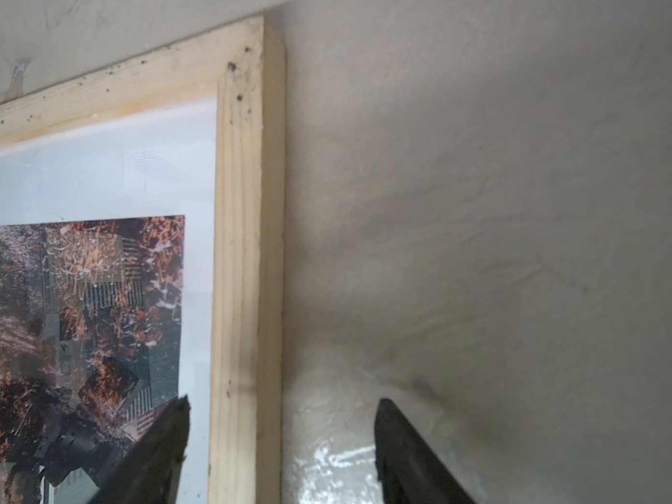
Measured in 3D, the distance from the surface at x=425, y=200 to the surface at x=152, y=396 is 5 inches.
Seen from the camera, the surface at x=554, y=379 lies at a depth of 4 inches.
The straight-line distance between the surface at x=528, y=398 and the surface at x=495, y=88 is 3 inches.
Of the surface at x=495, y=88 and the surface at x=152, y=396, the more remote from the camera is the surface at x=152, y=396.
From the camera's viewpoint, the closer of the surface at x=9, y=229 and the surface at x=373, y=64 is the surface at x=373, y=64.
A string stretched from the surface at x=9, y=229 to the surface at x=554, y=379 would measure 11 inches.
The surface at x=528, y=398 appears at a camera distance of 4 inches.
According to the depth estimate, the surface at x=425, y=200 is 5 inches from the camera.
